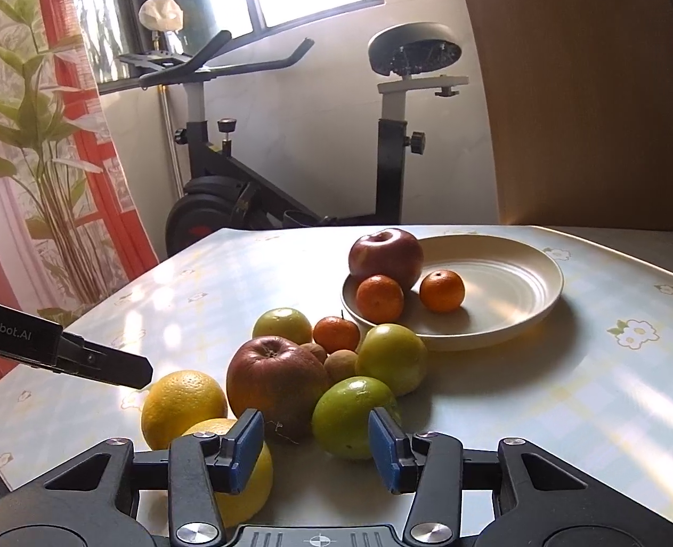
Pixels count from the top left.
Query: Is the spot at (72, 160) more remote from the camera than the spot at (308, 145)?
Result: Nope
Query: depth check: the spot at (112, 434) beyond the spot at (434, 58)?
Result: Nope
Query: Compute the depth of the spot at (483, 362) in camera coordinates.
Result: About 10.3 inches
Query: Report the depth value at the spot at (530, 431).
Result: About 7.7 inches
